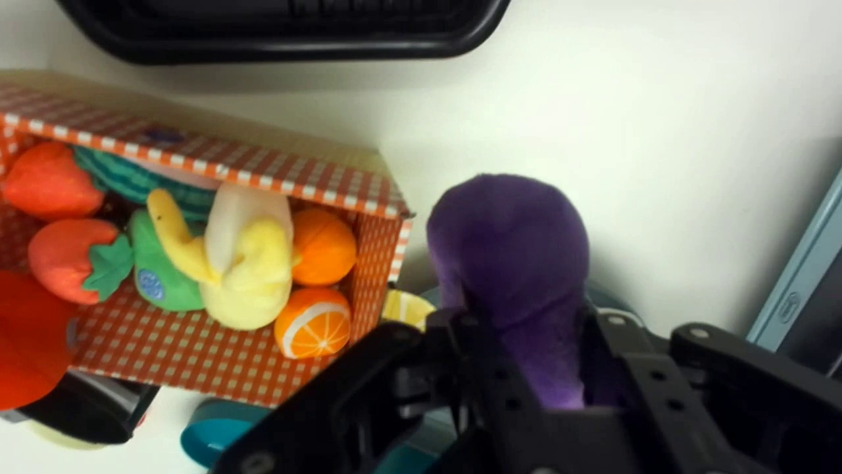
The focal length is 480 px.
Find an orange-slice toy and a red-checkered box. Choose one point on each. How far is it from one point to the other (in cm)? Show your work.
Orange-slice toy: at (313, 323), depth: about 32.3 cm
Red-checkered box: at (217, 362), depth: about 34.5 cm
Offset in the image plane: about 8.0 cm
Depth offset = 34.5 - 32.3 = 2.2 cm
Distance = sqrt(offset in the image plane^2 + depth offset^2) = sqrt(8.0^2 + 2.2^2) = 8.3 cm
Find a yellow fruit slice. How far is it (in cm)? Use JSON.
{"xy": [407, 308], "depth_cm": 27.2}
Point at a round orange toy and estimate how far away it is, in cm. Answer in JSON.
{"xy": [325, 247], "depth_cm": 32.6}
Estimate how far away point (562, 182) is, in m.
0.34
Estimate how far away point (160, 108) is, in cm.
32.0
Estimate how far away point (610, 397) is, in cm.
11.7
